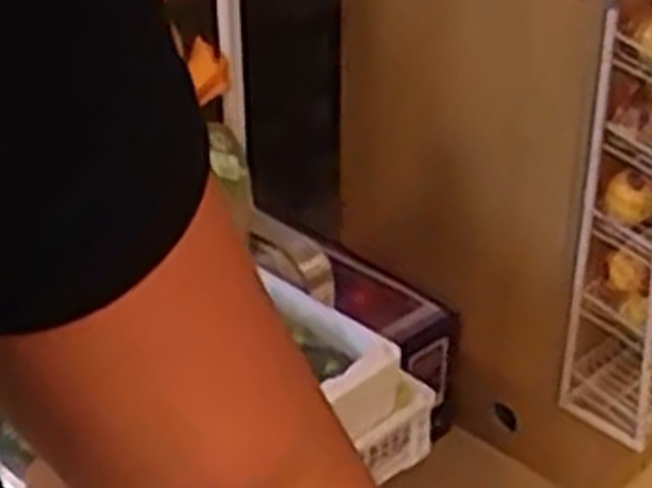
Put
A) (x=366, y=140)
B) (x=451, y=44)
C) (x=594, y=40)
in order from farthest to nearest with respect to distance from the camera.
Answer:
(x=366, y=140) → (x=451, y=44) → (x=594, y=40)

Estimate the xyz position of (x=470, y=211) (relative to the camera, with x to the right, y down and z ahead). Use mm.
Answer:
(208, -46, 1770)

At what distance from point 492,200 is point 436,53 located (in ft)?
0.724

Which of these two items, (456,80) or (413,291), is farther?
(413,291)

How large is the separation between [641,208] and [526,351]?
0.340 m

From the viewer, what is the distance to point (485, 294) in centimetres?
182.2

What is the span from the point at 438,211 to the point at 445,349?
21.9 centimetres

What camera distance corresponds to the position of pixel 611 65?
147.6cm

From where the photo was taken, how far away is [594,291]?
1.669 metres

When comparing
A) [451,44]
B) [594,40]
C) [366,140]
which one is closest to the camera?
[594,40]

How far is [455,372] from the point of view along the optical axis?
1.913m

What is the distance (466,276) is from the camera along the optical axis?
6.014 ft

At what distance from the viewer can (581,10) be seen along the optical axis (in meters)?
1.484

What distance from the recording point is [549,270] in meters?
1.705

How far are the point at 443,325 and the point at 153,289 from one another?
1.615 meters

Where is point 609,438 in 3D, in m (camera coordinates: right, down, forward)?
(0.405, 0.277, 1.749)

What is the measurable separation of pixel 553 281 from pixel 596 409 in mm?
196

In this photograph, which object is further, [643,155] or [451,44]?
[451,44]

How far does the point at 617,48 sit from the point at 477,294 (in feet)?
1.638

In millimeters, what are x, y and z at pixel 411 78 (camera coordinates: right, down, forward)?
(123, -238, 1766)

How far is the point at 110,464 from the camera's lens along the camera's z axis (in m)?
0.345

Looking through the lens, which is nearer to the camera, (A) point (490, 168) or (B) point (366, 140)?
(A) point (490, 168)

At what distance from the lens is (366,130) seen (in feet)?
6.193
